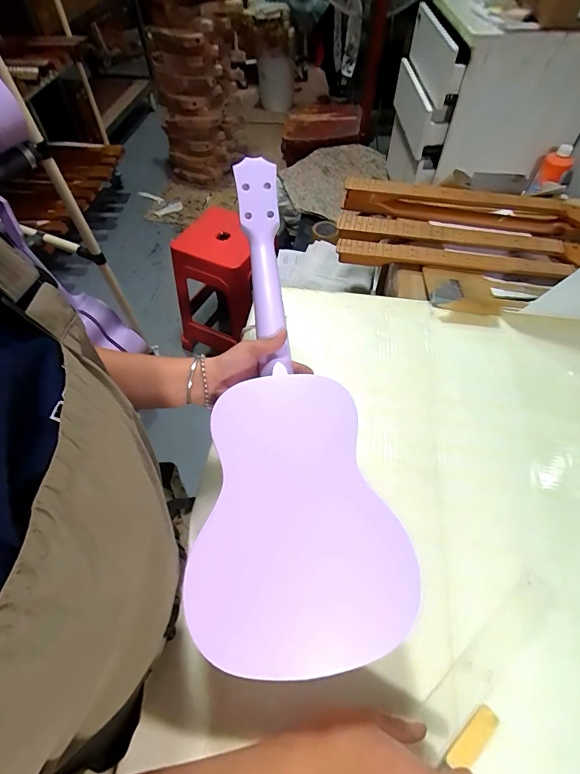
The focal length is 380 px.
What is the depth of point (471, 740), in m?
0.37
